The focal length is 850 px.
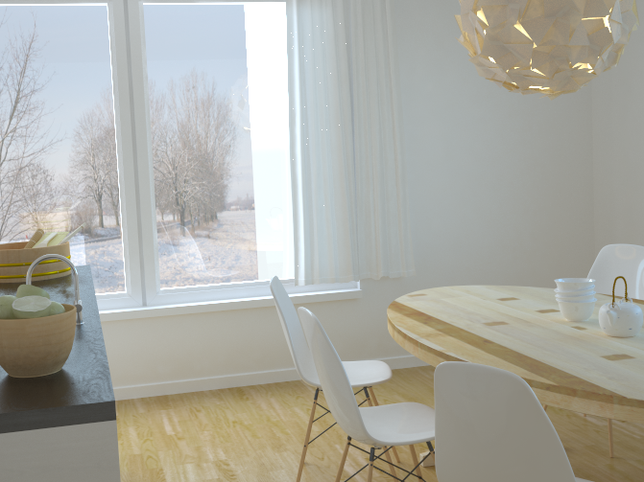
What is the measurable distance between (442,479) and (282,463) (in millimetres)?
1766

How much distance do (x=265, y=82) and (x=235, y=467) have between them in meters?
2.44

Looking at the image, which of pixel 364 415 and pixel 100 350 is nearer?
pixel 100 350

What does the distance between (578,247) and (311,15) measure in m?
2.42

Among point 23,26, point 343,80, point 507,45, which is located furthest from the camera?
point 343,80

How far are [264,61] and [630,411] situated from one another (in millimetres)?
3522

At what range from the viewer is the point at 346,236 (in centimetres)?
527

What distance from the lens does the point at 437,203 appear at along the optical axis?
557 centimetres

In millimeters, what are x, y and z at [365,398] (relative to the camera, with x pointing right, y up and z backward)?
(247, -909, -4946)

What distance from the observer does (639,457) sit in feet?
12.7

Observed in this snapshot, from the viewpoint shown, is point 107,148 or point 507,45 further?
point 107,148

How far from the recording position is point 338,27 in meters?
5.21

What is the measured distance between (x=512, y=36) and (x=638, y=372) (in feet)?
3.86

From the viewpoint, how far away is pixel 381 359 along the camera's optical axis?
5543 millimetres

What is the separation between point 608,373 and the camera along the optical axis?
2.59m

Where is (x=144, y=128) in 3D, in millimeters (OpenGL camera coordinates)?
(-1068, 676, -5051)

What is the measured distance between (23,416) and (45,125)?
3594 millimetres

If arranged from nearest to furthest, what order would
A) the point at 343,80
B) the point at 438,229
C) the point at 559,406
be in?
the point at 559,406 < the point at 343,80 < the point at 438,229

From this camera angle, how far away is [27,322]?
183cm

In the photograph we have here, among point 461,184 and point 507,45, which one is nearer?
point 507,45

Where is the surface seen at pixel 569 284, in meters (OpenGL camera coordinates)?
(0.94, -0.16, -3.30)

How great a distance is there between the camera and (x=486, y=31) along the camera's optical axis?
2.95 meters

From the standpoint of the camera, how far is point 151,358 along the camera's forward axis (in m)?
5.12
